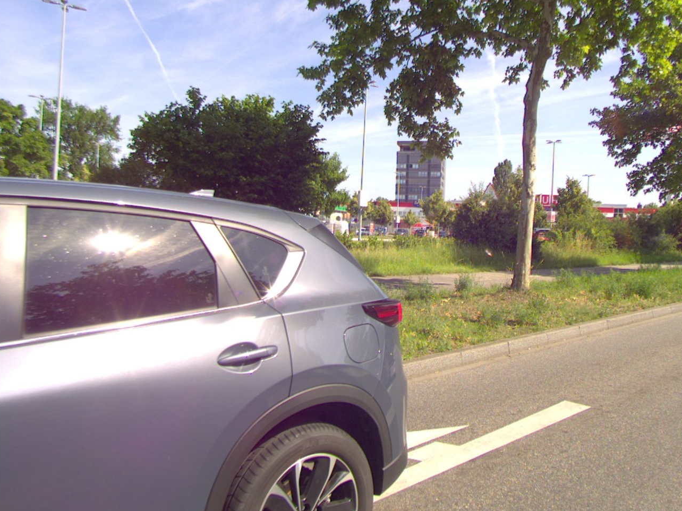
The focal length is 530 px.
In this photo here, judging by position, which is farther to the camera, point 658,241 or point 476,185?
point 658,241

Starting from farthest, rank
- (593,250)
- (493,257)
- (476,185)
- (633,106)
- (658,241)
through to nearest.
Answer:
(658,241)
(593,250)
(476,185)
(493,257)
(633,106)

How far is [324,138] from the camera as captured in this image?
15102mm

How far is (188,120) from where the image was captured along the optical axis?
1418 centimetres

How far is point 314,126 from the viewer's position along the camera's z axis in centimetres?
1417

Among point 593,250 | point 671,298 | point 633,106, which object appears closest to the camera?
point 671,298

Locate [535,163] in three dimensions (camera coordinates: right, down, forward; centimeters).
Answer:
(395, -179, 1054)

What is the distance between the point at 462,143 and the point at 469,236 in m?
10.1

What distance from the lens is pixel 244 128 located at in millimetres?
13868

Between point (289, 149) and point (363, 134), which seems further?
point (363, 134)

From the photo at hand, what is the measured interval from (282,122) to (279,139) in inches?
77.4

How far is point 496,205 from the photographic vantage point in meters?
23.5

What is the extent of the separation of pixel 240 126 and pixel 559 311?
10.1 metres

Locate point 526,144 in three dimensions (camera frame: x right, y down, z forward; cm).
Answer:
(376, -218, 1056)

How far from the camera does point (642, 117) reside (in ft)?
63.5

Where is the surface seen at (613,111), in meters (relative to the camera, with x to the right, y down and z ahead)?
(11.81, -6.02, 22.38)

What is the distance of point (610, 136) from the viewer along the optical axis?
19902 millimetres

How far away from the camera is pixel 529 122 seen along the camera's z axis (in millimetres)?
10518

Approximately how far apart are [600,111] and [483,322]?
16.5 meters

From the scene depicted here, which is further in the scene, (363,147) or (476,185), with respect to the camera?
(363,147)

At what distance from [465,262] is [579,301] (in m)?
10.6

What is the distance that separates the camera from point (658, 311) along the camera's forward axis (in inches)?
400

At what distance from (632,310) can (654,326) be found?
0.71 m
